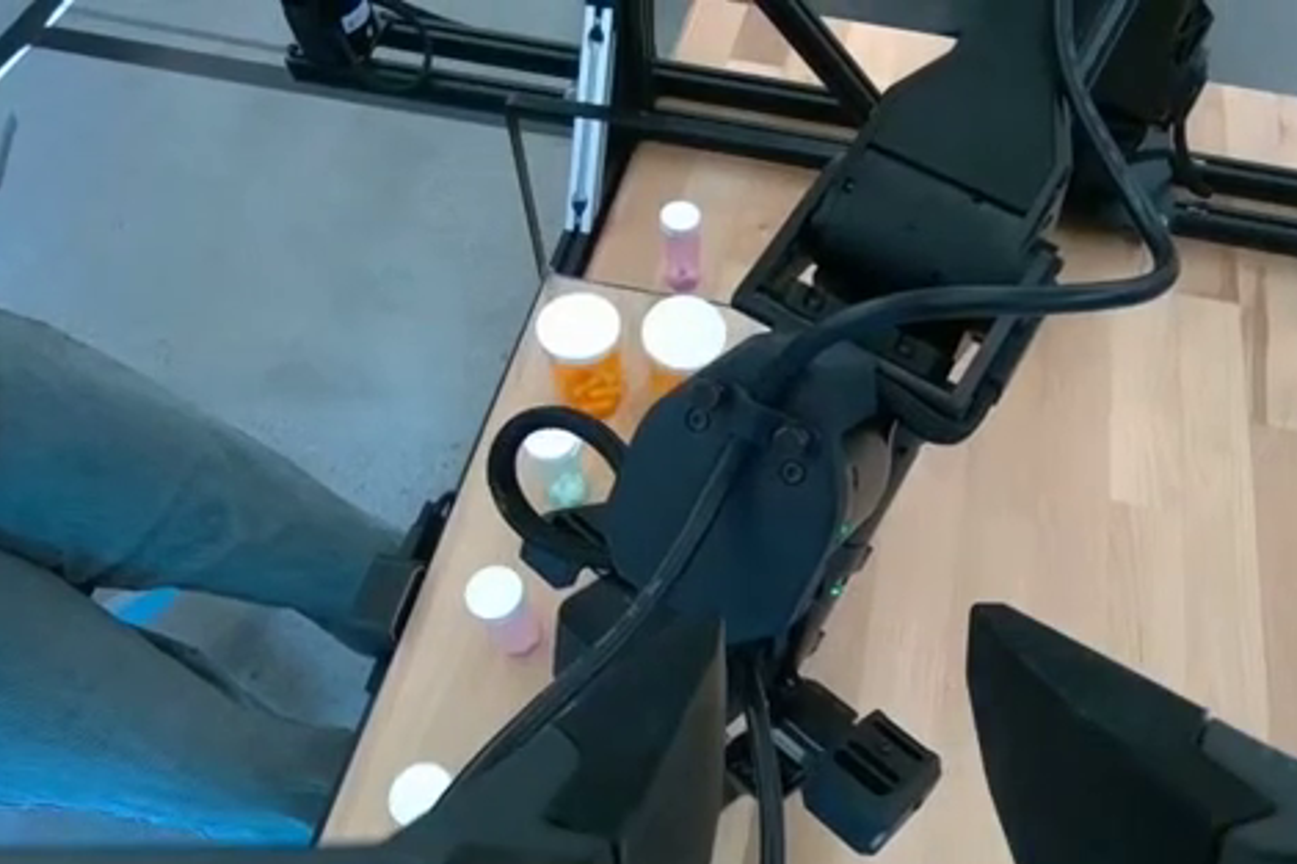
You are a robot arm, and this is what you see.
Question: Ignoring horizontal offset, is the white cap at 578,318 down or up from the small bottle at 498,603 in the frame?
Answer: Up

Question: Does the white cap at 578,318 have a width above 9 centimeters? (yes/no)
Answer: No

